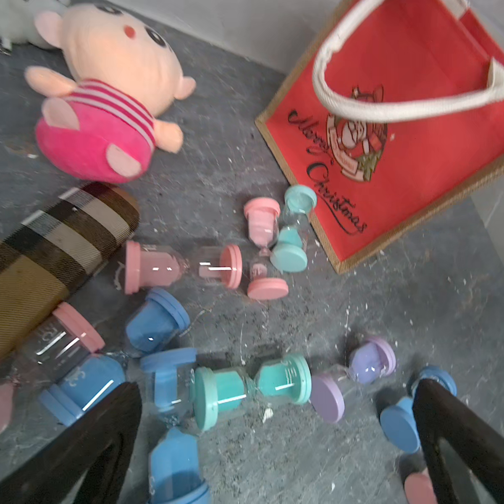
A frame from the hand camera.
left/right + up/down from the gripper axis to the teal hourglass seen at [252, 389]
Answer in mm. You'd move 24 mm to the left and 153 mm down.
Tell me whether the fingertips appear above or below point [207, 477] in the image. The fingertips appear above point [207, 477] in the image.
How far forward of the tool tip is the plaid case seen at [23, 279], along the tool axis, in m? Something like 0.105 m.
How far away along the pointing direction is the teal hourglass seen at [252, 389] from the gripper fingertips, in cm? Approximately 12.0 cm.
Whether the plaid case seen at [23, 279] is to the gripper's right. No.
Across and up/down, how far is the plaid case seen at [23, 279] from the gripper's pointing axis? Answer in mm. To line the gripper up with the plaid case seen at [23, 279] in its own frame, it should move 180 mm to the left and 25 mm down.
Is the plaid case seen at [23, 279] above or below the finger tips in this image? The plaid case seen at [23, 279] appears above the finger tips in the image.
